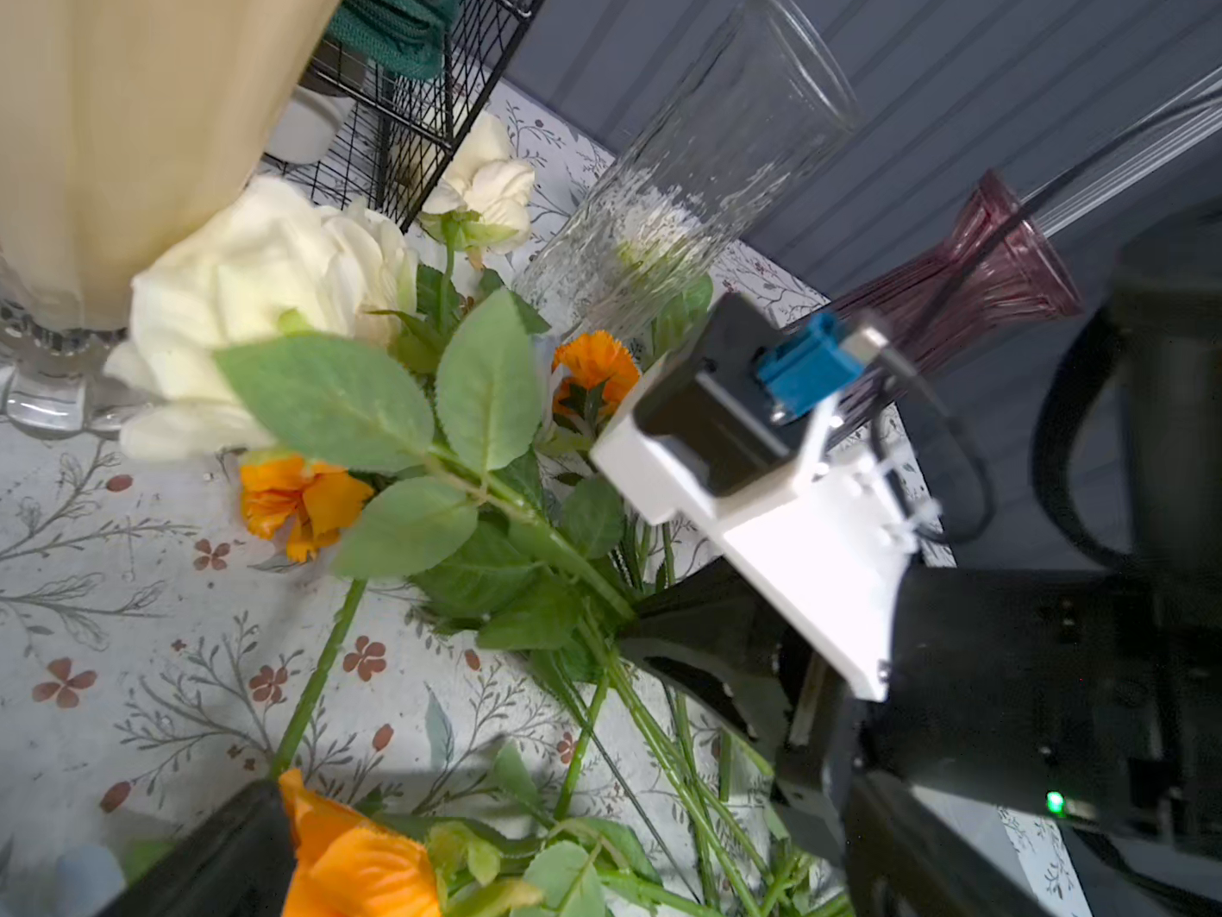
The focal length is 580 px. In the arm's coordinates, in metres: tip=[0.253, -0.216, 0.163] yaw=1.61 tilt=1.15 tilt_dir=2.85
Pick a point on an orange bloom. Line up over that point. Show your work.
Orange bloom: at (362, 901)
Where the gripper would land: (371, 835)
Offset right in the image ~ -0.002 m
Offset up in the image ~ -0.014 m
Image right, in the arm's axes = (cos(yaw), sin(yaw)) = (cos(1.61), sin(1.61)) = (-0.039, 0.999)
Image up, in the arm's axes = (-sin(yaw), cos(yaw)) = (-0.999, -0.039)
Move = offset right * image right + offset up * image up = -0.002 * (-0.039, 0.999) + (-0.014) * (-0.999, -0.039) = (0.014, -0.001) m
New position = tip + move = (0.253, -0.216) + (0.014, -0.001) = (0.267, -0.217) m
Distance to move = sqrt(0.014**2 + (-0.001)**2) = 0.014 m
Lined up already (within 0.02 m)? 0.014 < 0.02, so yes
